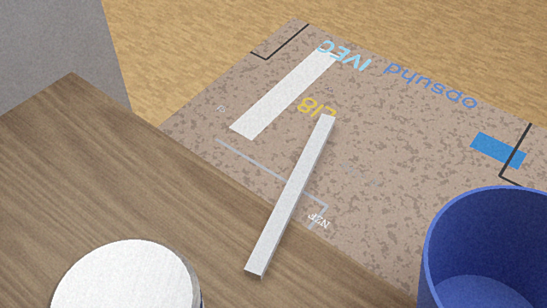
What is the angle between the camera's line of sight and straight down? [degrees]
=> approximately 40°
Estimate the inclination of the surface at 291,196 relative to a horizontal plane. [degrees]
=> approximately 0°
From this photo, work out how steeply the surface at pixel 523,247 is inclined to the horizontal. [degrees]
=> approximately 80°
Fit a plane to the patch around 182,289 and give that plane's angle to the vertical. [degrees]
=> approximately 90°
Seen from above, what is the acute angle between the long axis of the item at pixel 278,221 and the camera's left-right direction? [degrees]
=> approximately 67°
